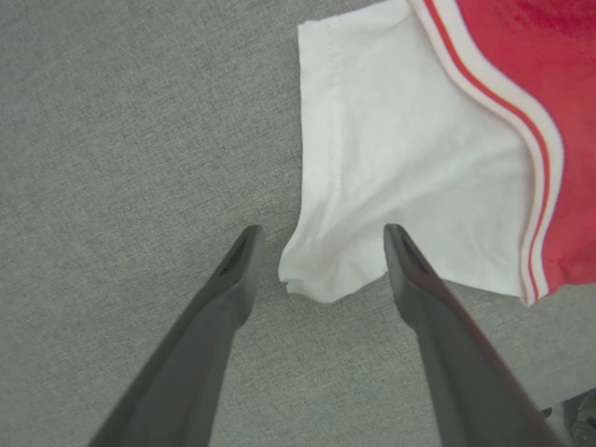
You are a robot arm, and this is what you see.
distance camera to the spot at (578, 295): 6.0 inches
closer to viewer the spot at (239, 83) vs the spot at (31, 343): the spot at (239, 83)
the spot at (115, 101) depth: 5.7 inches
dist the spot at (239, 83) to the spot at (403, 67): 2.9 inches
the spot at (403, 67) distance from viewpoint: 5.1 inches
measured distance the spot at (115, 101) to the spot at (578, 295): 10.1 inches
